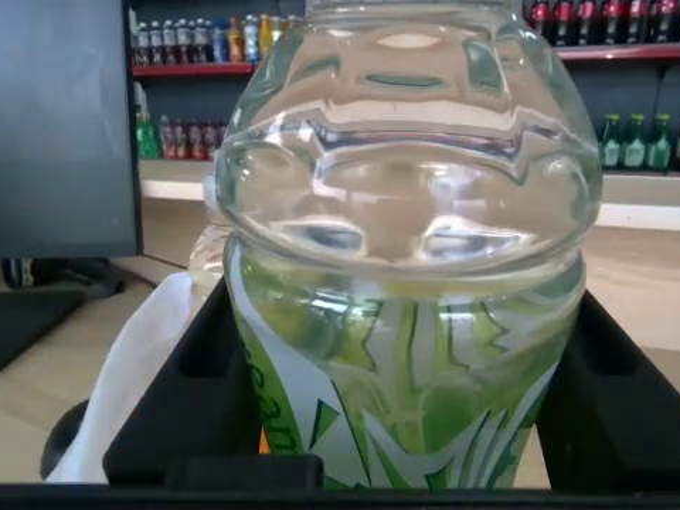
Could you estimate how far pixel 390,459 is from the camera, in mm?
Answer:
79
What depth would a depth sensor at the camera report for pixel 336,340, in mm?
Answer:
71
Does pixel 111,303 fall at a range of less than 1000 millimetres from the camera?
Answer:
Yes.
